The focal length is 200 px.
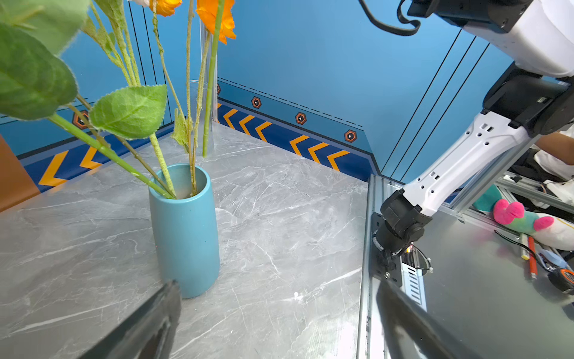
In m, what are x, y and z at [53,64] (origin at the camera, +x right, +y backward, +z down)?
(-0.112, -0.100, -0.052)

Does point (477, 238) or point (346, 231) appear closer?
point (346, 231)

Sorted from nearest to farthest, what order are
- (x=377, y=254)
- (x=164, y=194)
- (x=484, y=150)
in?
(x=164, y=194) < (x=484, y=150) < (x=377, y=254)

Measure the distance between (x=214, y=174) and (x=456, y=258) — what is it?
2.306 ft

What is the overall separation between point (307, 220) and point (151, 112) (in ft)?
1.484

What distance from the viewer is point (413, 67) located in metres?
0.575

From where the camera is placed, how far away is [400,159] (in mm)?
708

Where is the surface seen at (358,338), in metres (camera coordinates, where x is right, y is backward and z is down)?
(0.139, -0.356, 0.269)

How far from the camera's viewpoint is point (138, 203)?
47.9cm

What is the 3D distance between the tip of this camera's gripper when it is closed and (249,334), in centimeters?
30.9

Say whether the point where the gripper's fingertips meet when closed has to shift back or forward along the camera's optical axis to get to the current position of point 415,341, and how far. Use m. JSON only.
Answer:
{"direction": "back", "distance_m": 0.021}

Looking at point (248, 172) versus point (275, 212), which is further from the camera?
point (248, 172)

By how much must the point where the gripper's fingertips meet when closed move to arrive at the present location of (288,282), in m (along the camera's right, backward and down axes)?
(0.017, -0.311, 0.150)

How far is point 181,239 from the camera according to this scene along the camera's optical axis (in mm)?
262

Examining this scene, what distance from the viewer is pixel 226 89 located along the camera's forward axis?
84.9 centimetres

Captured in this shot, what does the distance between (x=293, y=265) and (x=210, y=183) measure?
0.890 ft

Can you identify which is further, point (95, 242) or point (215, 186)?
point (215, 186)

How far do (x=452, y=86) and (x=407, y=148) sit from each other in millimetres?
197

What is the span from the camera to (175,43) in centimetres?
66.1

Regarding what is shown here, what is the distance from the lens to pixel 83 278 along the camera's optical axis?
13.58 inches

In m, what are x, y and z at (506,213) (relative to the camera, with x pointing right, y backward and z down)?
(0.752, -0.664, 0.116)

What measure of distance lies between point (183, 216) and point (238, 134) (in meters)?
0.609

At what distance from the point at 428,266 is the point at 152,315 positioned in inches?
24.13

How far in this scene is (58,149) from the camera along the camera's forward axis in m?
0.477

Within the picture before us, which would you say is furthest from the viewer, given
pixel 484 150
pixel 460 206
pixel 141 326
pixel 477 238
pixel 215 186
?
pixel 460 206

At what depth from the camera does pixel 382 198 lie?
667 millimetres

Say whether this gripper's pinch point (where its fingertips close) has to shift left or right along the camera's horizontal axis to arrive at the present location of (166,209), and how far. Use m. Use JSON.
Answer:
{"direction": "left", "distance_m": 0.132}
